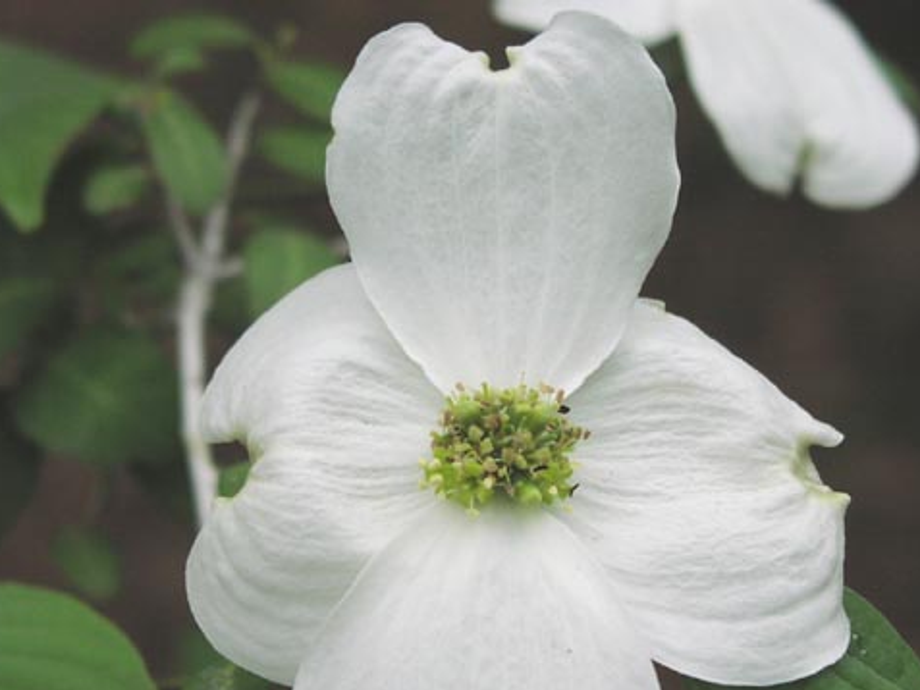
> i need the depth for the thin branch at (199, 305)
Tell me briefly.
Close to 25.5 cm.
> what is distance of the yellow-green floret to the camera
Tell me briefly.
Close to 19.6 cm.
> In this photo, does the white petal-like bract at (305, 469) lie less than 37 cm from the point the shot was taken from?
Yep
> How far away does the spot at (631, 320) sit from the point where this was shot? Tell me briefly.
The camera is 20.1 cm from the spot at (631, 320).
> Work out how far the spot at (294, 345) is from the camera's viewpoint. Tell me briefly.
Estimated at 19.4 cm.
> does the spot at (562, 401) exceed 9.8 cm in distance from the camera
Yep
